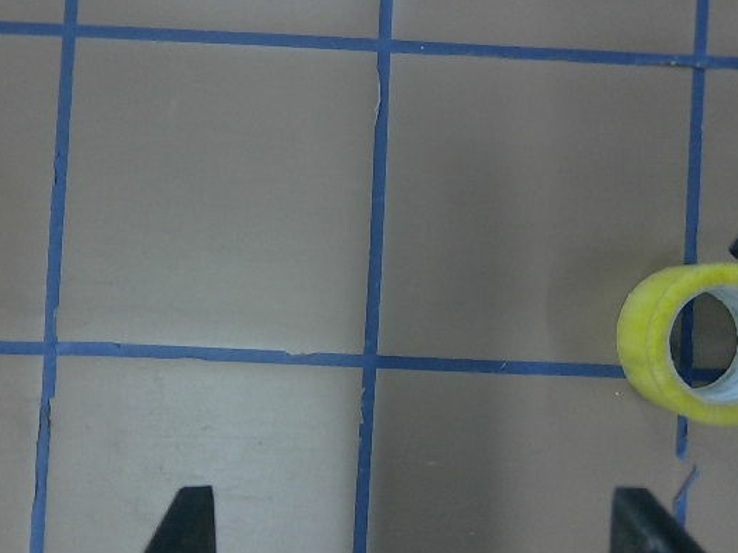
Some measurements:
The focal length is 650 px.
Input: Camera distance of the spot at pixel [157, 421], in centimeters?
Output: 48.7 centimeters
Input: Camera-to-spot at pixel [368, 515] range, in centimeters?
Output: 49.1 centimeters
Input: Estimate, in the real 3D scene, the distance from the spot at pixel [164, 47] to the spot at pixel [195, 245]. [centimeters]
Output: 15.2 centimeters
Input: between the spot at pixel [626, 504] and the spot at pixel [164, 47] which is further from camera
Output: the spot at pixel [164, 47]
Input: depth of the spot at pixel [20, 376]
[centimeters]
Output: 48.4 centimeters
